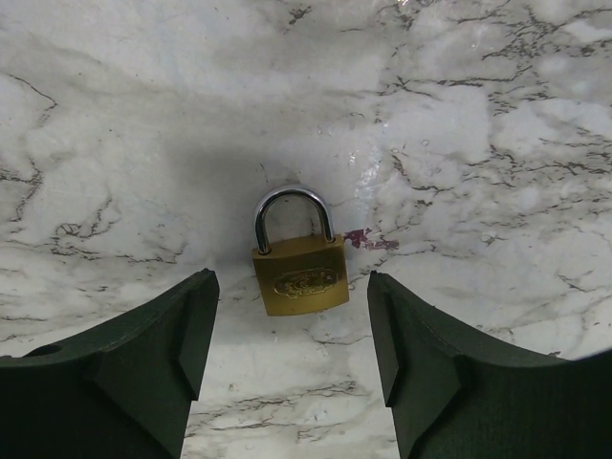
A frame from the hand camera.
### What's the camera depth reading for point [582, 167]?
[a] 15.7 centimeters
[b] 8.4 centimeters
a

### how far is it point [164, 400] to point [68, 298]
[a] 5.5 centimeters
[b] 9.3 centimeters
b

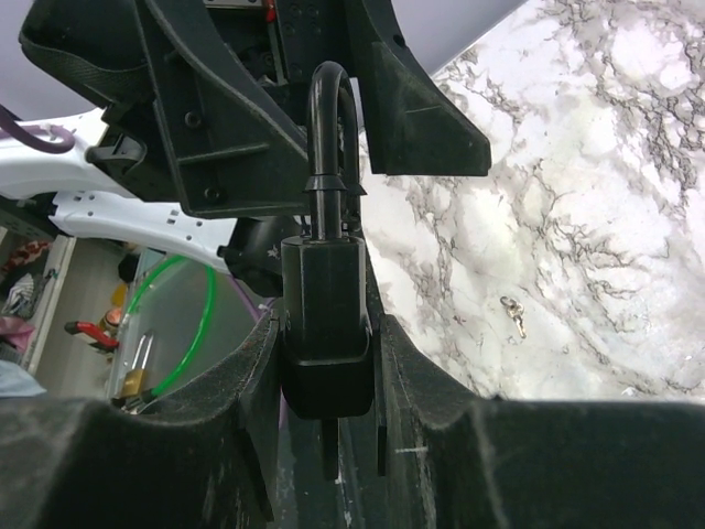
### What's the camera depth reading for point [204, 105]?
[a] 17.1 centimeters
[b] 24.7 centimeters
a

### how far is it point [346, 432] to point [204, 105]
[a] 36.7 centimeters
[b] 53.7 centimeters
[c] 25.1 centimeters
a

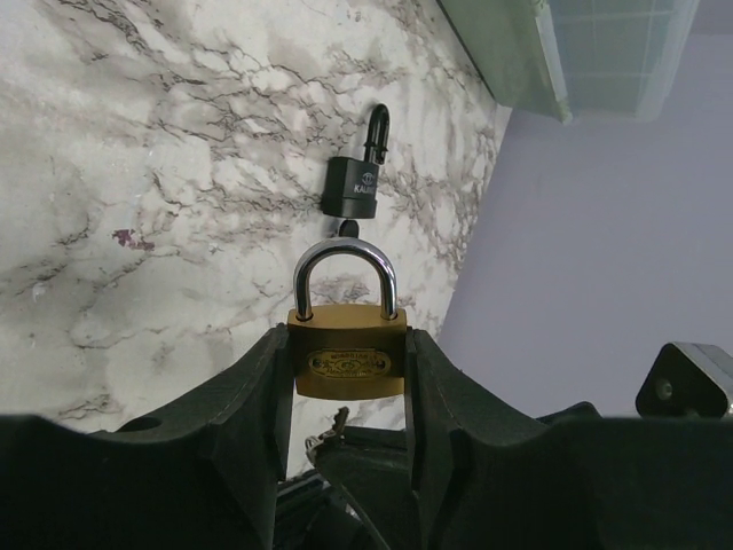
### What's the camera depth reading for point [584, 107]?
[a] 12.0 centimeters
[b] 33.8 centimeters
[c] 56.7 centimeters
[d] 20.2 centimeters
c

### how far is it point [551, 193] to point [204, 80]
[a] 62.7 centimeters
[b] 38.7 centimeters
a

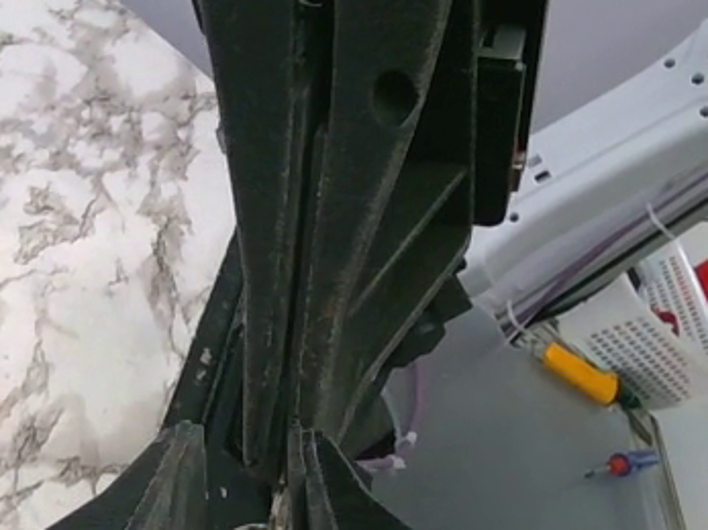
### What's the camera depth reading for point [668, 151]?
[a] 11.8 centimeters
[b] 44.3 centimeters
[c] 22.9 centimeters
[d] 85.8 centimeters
b

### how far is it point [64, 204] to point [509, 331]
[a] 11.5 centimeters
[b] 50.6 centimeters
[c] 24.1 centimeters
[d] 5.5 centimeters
b

